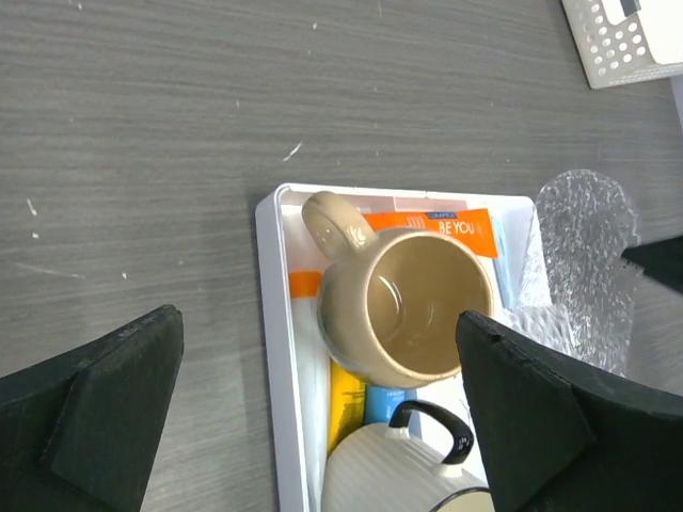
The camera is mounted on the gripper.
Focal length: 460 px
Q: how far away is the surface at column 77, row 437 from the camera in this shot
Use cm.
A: About 8.3 centimetres
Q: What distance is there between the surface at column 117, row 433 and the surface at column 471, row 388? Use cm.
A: About 9.2 centimetres
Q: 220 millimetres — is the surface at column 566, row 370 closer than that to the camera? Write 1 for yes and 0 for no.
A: 1
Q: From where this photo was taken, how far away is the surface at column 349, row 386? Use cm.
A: About 32.8 centimetres
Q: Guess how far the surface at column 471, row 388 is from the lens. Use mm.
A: About 132 millimetres
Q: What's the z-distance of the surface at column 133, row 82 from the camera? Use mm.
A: About 316 millimetres
